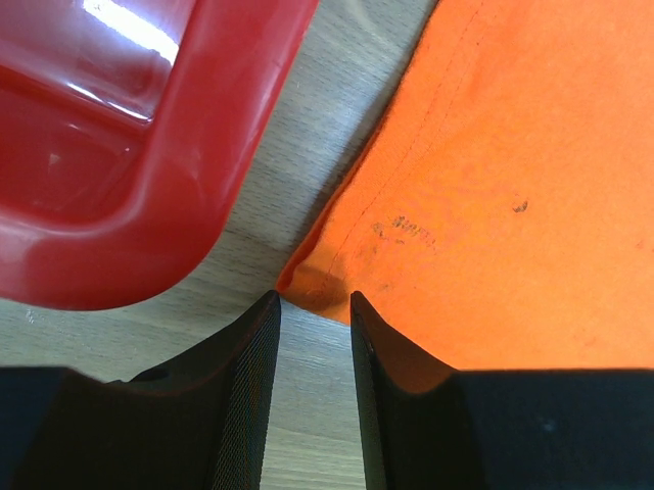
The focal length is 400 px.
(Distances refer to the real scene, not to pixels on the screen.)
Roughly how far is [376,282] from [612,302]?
0.131m

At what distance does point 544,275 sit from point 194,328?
0.500 ft

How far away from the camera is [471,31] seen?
13.5 cm

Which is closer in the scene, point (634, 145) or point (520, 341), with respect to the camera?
point (634, 145)

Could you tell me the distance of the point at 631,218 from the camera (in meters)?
0.183

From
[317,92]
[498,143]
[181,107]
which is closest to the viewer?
[181,107]

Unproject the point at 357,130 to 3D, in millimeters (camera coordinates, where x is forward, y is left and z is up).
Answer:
(138, -9, 41)

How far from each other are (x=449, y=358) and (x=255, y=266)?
10.1 centimetres

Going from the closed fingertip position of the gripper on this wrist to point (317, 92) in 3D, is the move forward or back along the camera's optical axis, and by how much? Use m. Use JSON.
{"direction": "back", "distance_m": 0.019}

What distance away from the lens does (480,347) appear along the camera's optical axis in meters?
0.187

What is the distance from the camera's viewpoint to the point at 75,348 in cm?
13.9

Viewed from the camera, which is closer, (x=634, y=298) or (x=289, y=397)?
(x=289, y=397)

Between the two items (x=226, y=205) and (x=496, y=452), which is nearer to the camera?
(x=496, y=452)

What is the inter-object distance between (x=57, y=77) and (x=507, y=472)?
0.434 ft

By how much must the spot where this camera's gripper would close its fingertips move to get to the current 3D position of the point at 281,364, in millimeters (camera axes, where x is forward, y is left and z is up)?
(14, 13, -28)

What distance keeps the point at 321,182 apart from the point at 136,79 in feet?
0.210

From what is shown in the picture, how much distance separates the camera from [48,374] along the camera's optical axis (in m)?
0.034

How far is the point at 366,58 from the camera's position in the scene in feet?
0.427

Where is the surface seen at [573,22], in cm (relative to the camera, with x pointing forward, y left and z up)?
(14.3, -8.8, 8.2)

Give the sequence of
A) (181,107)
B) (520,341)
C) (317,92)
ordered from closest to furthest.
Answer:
(181,107)
(317,92)
(520,341)

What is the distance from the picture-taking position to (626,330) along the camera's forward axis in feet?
0.689

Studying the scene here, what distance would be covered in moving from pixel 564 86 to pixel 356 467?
0.191 meters

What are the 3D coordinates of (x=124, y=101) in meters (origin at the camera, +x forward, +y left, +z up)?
(0.112, 0.058, 0.042)

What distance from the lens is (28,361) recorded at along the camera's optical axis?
0.449 ft

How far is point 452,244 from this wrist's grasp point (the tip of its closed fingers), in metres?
0.061

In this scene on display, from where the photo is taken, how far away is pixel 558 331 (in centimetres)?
19.7

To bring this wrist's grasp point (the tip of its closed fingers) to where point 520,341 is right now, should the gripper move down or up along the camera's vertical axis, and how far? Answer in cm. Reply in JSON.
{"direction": "down", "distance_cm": 2.6}
